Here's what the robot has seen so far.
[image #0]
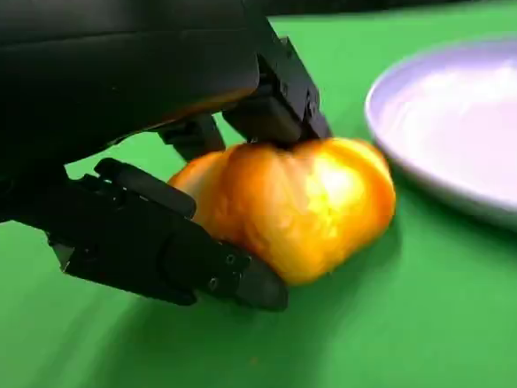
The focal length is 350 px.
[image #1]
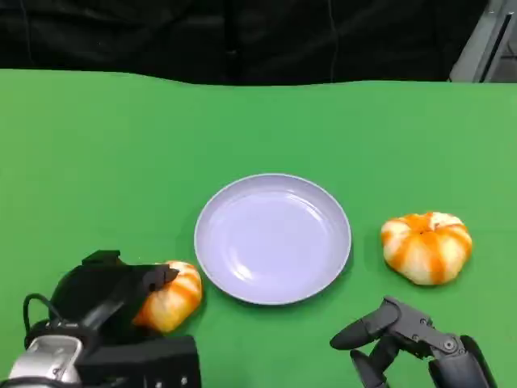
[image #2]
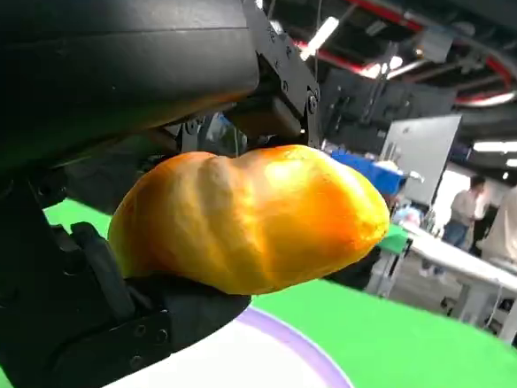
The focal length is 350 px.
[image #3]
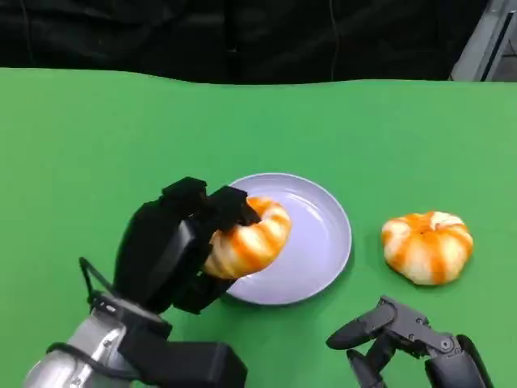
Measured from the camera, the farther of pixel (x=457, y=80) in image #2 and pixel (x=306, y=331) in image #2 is pixel (x=457, y=80) in image #2.
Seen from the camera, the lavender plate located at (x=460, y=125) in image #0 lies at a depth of 22.1 cm.
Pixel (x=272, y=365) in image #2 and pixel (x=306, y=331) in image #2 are 10.0 cm apart.
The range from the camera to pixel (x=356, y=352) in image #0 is 12.3 cm.
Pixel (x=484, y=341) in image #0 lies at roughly 11.9 cm from the camera.
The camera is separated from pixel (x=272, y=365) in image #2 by 29.3 cm.
